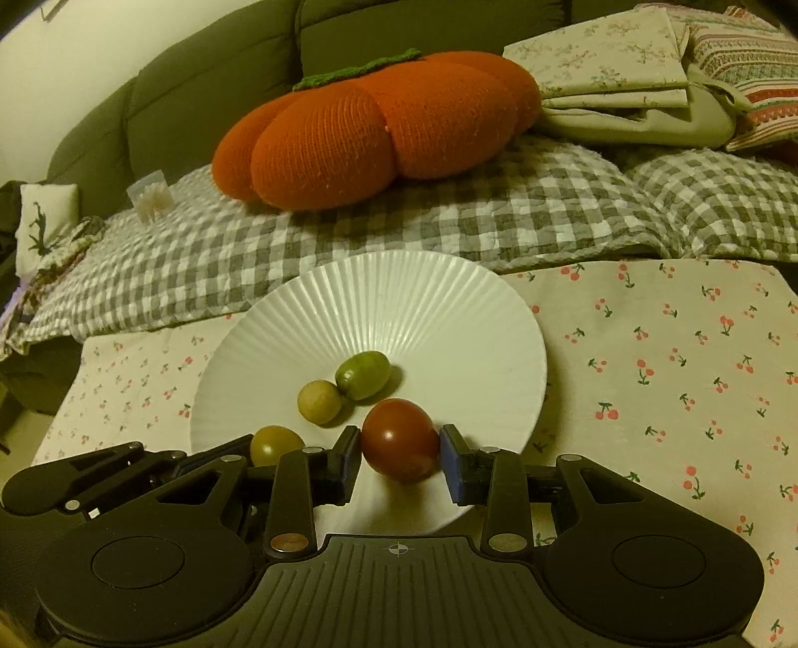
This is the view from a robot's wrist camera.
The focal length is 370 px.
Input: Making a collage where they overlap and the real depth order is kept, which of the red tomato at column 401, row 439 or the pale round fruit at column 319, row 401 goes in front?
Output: the red tomato
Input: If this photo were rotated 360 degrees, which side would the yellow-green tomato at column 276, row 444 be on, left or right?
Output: left
